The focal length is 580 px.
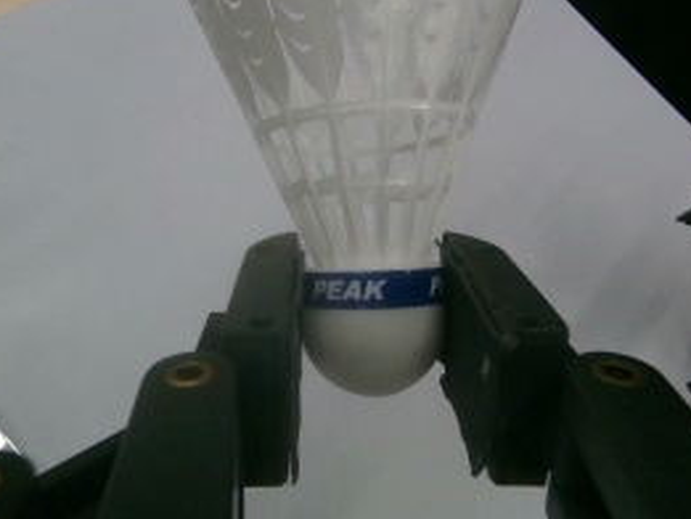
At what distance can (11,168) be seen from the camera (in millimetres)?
310

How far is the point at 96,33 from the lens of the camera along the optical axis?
0.35 meters

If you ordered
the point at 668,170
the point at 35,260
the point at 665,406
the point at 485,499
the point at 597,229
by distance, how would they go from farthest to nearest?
the point at 668,170, the point at 597,229, the point at 485,499, the point at 35,260, the point at 665,406

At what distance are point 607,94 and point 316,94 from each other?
46.8cm

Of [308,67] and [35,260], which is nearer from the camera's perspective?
[308,67]

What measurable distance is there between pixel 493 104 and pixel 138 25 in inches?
10.20

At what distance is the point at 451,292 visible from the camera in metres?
0.09

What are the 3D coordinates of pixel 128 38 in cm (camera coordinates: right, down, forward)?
(-14.0, -14.2, 35.8)

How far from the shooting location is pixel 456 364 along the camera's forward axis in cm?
9.1

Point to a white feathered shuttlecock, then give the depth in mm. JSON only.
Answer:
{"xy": [364, 128], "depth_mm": 82}

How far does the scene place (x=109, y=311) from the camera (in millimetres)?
303

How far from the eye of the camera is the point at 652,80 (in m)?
0.58

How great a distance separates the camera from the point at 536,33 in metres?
0.48

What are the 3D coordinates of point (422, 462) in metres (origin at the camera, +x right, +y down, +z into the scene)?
(0.043, 0.115, 0.331)

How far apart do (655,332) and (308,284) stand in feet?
1.29

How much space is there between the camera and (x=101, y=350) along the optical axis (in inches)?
11.64

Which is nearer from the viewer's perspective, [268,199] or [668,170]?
[268,199]

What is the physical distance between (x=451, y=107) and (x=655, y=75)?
23.63 inches
